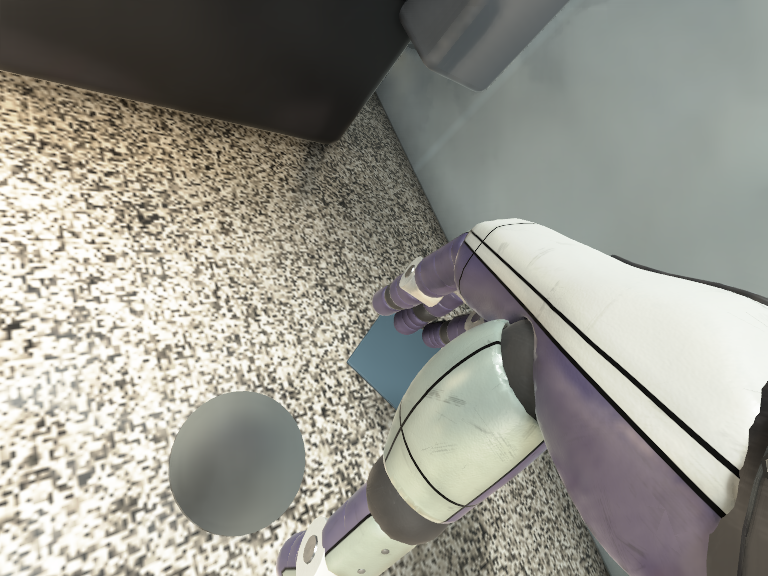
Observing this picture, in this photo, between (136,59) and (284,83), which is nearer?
(136,59)

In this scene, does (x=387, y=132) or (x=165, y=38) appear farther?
(x=387, y=132)

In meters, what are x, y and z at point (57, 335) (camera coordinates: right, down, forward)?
(-0.175, 0.025, 0.218)

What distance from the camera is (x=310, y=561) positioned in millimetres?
110

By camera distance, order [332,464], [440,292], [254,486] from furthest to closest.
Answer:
[332,464] → [254,486] → [440,292]

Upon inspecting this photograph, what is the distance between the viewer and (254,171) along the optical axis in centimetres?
36.4

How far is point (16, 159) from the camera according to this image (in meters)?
0.25

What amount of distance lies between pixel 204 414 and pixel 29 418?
7.9 cm

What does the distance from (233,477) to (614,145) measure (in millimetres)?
394

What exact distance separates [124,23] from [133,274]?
16.0 cm

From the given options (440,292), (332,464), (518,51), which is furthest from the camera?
(518,51)

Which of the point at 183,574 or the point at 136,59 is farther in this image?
the point at 136,59

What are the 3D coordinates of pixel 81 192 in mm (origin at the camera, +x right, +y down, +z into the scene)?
(-195, -62, 262)

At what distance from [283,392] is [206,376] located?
2.03 inches

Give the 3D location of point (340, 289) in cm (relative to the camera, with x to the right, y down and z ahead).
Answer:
(-3.8, 0.1, 35.7)

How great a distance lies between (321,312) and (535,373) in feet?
0.89

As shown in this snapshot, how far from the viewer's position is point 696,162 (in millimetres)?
319

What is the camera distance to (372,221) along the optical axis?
1.417 feet

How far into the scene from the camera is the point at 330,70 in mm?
348

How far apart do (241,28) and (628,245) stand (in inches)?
13.95

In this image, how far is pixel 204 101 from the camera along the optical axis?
13.01 inches

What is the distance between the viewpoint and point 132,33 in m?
0.27

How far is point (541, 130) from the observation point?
40.6cm
